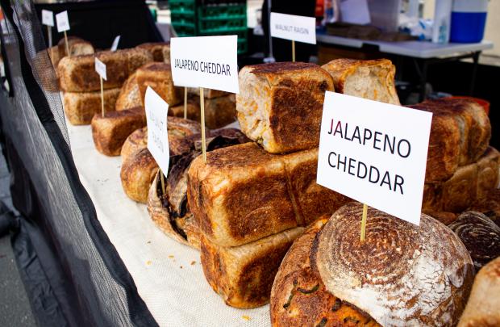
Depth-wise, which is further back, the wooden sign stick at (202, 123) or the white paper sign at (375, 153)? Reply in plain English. The wooden sign stick sits farther back.
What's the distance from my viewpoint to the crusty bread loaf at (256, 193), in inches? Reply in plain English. Somewhere near 38.3 inches.
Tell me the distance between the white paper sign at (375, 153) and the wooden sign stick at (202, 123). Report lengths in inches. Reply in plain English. About 11.9 inches.
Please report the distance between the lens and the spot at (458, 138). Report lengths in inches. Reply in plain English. I'd say 41.7 inches.
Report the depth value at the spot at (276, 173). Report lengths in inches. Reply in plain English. Depth: 38.7 inches.
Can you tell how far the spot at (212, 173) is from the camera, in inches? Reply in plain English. 37.7 inches from the camera.
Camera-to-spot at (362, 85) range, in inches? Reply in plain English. The spot at (362, 85) sits about 40.7 inches away.
